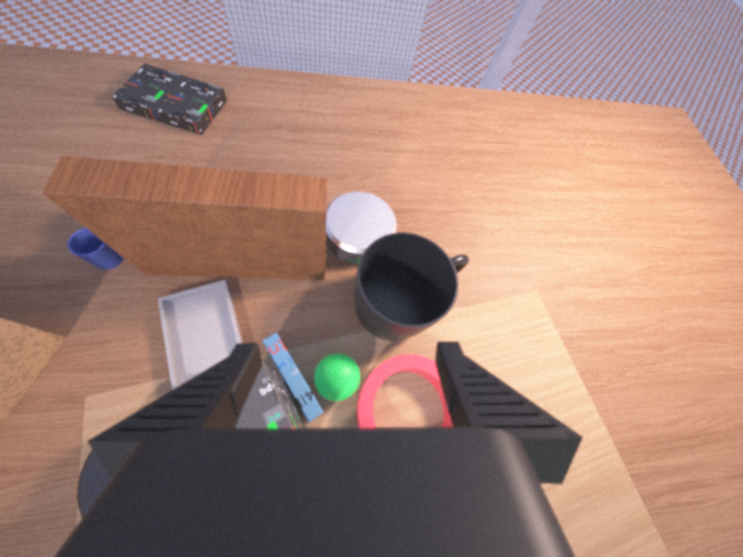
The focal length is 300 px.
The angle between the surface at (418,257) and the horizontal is 87°.
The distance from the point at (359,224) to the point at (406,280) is 85 millimetres.
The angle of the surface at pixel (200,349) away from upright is 90°.
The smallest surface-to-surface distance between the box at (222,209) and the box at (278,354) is 69 millimetres.
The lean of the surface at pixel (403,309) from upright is 90°.
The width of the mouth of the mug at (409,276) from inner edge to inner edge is 91 millimetres.
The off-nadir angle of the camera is 25°.
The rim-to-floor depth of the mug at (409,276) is 72 millimetres.
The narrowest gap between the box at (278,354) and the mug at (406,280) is 76 millimetres.
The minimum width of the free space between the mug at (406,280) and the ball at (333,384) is 35 millimetres.
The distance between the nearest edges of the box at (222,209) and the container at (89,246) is 24 millimetres.
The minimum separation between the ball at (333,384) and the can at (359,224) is 109 millimetres.
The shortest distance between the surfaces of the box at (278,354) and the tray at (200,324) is 22 millimetres.
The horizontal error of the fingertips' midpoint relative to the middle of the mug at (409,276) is 111 millimetres.
